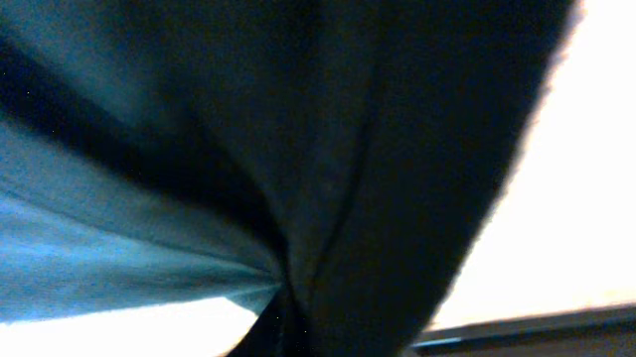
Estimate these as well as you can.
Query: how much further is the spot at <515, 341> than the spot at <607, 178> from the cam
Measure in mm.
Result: About 56 mm
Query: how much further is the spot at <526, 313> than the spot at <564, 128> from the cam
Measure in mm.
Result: About 57 mm
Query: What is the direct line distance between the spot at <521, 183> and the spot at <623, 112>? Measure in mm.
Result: About 32 mm
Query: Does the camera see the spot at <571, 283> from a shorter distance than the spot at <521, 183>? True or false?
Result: False
